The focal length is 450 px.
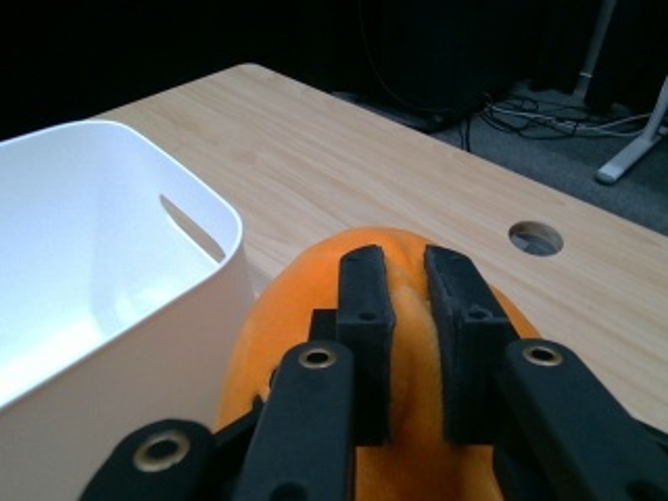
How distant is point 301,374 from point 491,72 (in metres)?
1.97

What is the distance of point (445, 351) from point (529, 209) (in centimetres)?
40.1

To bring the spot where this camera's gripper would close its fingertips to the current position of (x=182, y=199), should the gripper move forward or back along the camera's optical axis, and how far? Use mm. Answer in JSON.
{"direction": "forward", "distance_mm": 156}

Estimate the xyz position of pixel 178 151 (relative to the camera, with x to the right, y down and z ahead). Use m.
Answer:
(-0.181, -0.116, 0.542)

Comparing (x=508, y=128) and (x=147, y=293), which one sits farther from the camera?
(x=508, y=128)

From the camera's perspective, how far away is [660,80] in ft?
5.51

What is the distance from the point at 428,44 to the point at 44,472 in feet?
5.40

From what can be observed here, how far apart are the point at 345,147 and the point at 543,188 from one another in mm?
226

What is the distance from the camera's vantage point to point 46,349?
13.41 inches

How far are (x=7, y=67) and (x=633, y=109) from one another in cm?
216.5

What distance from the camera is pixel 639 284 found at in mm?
365

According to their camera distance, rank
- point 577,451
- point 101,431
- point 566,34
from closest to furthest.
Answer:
point 577,451 < point 101,431 < point 566,34

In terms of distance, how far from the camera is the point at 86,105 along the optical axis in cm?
134.7

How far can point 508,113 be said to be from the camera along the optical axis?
1.87 m

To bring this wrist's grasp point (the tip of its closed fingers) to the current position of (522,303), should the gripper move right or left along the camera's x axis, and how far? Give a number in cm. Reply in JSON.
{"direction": "right", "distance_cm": 13.7}

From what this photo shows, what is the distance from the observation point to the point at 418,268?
122 mm

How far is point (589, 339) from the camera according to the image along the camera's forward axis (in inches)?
12.99

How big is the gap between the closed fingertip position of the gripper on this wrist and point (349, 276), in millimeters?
21

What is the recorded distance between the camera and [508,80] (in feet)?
6.31

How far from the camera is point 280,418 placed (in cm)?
5.8

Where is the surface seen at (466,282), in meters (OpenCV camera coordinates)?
(0.027, 0.007, 0.092)

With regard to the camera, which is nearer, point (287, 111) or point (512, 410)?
point (512, 410)

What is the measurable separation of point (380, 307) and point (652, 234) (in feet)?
1.44

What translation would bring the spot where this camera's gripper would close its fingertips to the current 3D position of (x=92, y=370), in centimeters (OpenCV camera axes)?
(-10.4, 3.5, 5.8)

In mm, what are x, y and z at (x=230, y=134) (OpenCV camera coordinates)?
(-126, -142, 565)

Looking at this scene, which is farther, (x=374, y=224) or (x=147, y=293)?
(x=374, y=224)

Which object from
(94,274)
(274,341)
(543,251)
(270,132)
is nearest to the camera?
(274,341)
